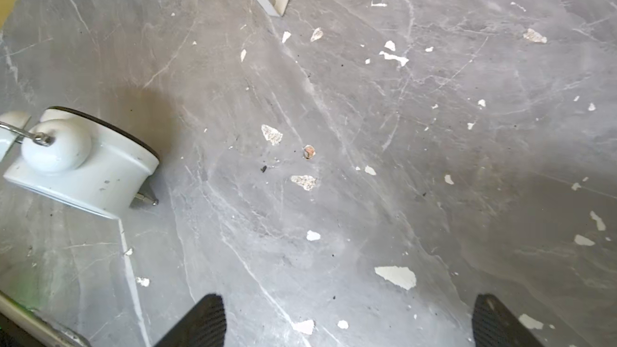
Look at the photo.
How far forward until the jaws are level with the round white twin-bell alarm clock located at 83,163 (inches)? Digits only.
4.5
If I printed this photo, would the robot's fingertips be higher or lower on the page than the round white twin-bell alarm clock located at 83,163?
lower
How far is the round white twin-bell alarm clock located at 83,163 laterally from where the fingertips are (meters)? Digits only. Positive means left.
0.172
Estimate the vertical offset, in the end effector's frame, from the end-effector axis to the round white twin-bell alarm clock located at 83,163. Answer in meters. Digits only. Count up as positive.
-0.023
